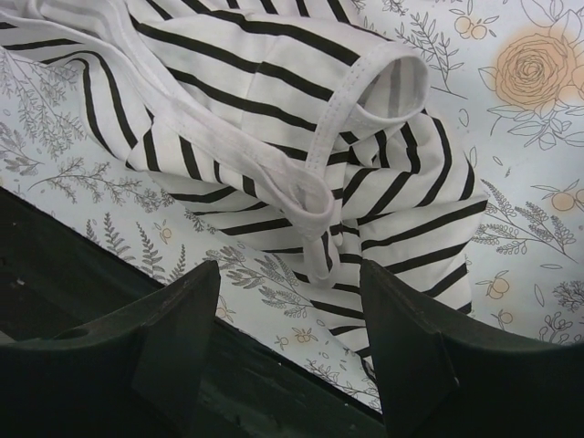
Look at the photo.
Question: How far would my fingertips travel in a straight line to get to the fabric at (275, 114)? Use a full sentence.
Answer: The distance from the fingertips to the fabric is 0.074 meters.

